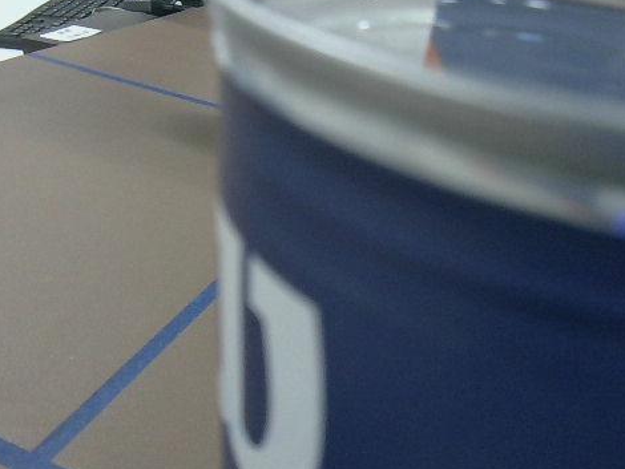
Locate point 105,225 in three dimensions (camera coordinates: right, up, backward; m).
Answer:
(-0.135, 0.006, -0.410)

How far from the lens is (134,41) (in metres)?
0.766

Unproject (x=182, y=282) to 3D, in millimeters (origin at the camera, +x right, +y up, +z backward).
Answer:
(-76, -28, -365)

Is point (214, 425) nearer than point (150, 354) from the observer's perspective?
Yes

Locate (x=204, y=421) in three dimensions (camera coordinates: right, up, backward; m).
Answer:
(-0.049, -0.084, -0.278)

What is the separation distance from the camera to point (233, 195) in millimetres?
223

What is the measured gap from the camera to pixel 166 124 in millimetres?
563

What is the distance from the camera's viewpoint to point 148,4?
1.168m

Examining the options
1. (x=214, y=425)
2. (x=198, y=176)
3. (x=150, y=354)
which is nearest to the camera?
(x=214, y=425)

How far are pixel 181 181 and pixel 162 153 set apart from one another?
50 millimetres

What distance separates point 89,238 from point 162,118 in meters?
0.206

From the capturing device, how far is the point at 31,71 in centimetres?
64.6

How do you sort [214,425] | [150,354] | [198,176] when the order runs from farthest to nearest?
[198,176]
[150,354]
[214,425]

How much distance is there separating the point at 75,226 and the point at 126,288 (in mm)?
78

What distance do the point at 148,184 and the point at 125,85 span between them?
217mm

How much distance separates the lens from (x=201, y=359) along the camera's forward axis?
1.024ft

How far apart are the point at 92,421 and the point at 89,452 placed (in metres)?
0.017

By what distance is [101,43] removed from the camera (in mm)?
747

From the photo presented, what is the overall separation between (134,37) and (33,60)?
141 millimetres

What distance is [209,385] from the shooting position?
0.297 meters

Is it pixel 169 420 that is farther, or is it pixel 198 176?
pixel 198 176

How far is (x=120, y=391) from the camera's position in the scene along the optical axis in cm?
29.0
